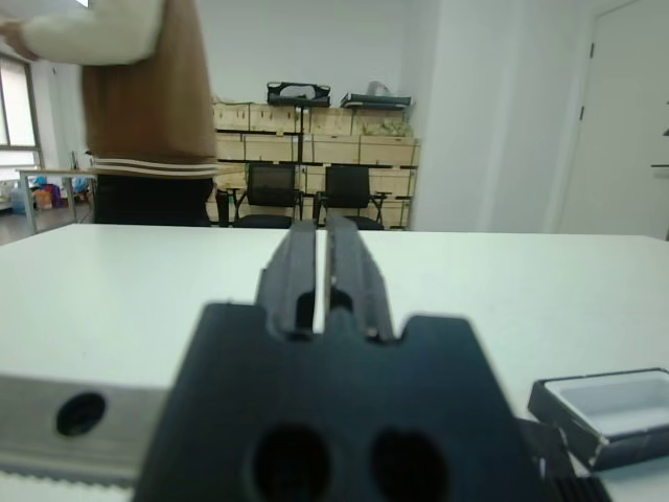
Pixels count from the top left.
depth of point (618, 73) 2.08 metres.
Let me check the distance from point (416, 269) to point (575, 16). 3.27 metres.
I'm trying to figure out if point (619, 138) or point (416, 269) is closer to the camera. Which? Point (416, 269).
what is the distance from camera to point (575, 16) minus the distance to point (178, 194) 1.51 metres.
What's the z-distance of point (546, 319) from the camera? 0.32 metres.
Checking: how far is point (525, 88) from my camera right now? 2.50 metres.
